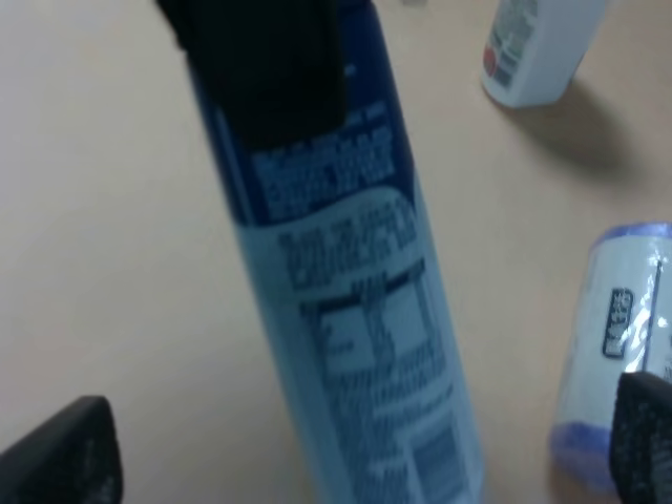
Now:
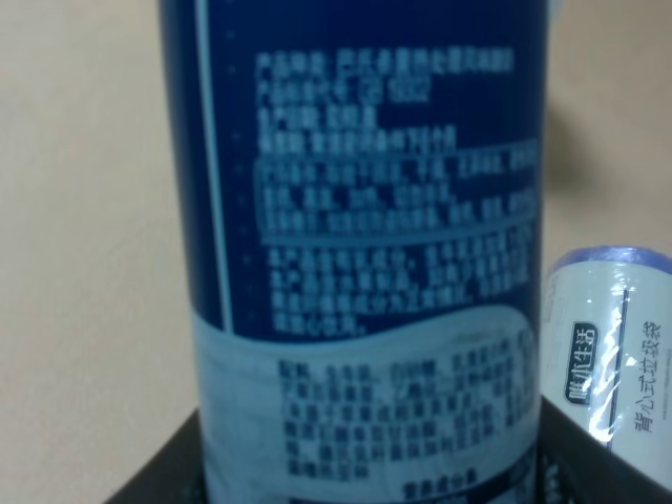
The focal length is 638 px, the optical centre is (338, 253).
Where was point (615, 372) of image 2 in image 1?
[648, 331]
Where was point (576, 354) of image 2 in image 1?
[613, 315]
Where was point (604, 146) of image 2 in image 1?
[645, 139]
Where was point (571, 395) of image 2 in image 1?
[607, 350]
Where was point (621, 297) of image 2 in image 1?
[655, 267]
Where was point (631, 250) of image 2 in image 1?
[666, 226]
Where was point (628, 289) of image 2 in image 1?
[661, 260]
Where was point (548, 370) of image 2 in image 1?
[587, 330]
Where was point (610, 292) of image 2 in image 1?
[645, 262]
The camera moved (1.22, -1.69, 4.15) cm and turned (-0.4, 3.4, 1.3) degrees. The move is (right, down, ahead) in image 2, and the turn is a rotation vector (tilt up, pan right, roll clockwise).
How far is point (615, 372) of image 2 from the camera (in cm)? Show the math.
Same point in image 1: (648, 331)
Lens distortion: small
With the camera's turn undone = (648, 331) rotated by (0.4, -3.4, -1.3) degrees = (604, 318)
Shift in y = 318 − 372 = -54 px
Pixels from centre = 318 − 253 = 65 px
Depth = (focal length × move down − pixels from centre × move ahead) ÷ shift = (638 × (-1.69) − 65 × 4.15) ÷ (-54) = (-1078.22 − 269.75) ÷ (-54) = -1347.97 ÷ (-54) = 25.0 cm
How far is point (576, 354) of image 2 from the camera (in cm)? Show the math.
Same point in image 1: (613, 315)
Lens distortion: small
With the camera's turn undone = (613, 315) rotated by (0.4, -3.4, -1.3) degrees = (570, 303)
Shift in y = 303 − 354 = -51 px
Pixels from centre = 303 − 253 = 50 px
Depth = (focal length × move down − pixels from centre × move ahead) ÷ shift = (638 × (-1.69) − 50 × 4.15) ÷ (-51) = (-1078.22 − 207.5) ÷ (-51) = -1285.72 ÷ (-51) = 25.2 cm
